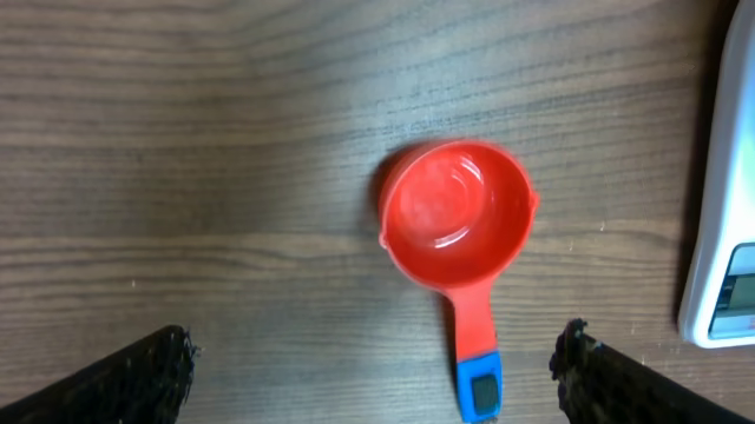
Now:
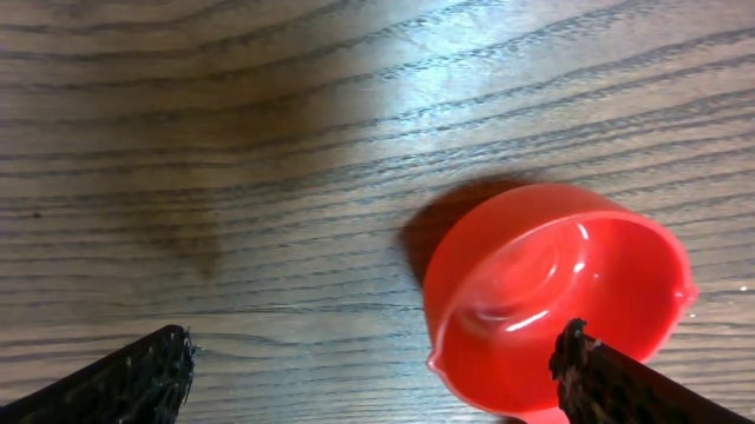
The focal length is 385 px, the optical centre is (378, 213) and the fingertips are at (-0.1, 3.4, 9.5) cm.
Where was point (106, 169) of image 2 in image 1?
[185, 131]
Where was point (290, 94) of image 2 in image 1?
[300, 89]
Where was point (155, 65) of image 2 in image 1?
[222, 70]
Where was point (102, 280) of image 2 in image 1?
[172, 206]
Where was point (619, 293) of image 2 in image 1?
[504, 213]
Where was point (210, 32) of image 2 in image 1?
[257, 53]
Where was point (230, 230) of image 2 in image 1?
[257, 173]
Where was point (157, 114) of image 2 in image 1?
[220, 99]
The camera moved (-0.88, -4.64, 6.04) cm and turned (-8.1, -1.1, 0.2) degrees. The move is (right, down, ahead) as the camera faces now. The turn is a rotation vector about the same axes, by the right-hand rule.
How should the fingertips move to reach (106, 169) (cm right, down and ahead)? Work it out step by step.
In image 1: (185, 131)
Lens distortion: small
Corrected for the turn = (185, 131) rotated by (8.1, 1.1, -0.2) degrees = (186, 74)
Parallax in y = 74 - 169 = -95 px
Pixels from centre = 74 - 213 = -139 px
Depth = (focal length * move down - pixels from centre * move ahead) / parallax = (385 * (-4.64) - (-139) * 6.04) / (-95) = (-1786.4 - (-839.56)) / (-95) = -946.84 / (-95) = 10.0 cm
Right of the camera = (x - centre x) * depth / focal length = (106 - 378) * 10.0 / 385 = -7.1 cm
Down from the camera = (y - centre y) * depth / focal length = (169 - 213) * 10.0 / 385 = -1.1 cm
Offset = (right, down, depth) - fingertips = (-7.1, -1.1, 10.0) - (-0.1, 3.4, 9.5) = (-7.0, -4.5, 0.5) cm
Between the fingers? no
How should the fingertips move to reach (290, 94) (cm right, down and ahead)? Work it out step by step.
In image 1: (300, 89)
Lens distortion: small
Corrected for the turn = (300, 89) rotated by (8.1, 1.1, -0.2) degrees = (303, 27)
Parallax in y = 27 - 94 = -67 px
Pixels from centre = 27 - 213 = -186 px
Depth = (focal length * move down - pixels from centre * move ahead) / parallax = (385 * (-4.64) - (-186) * 6.04) / (-67) = (-1786.4 - (-1123.44)) / (-67) = -662.96 / (-67) = 9.9 cm
Right of the camera = (x - centre x) * depth / focal length = (290 - 378) * 9.9 / 385 = -2.3 cm
Down from the camera = (y - centre y) * depth / focal length = (94 - 213) * 9.9 / 385 = -3.1 cm
Offset = (right, down, depth) - fingertips = (-2.3, -3.1, 9.9) - (-0.1, 3.4, 9.5) = (-2.2, -6.5, 0.4) cm
Between the fingers? no
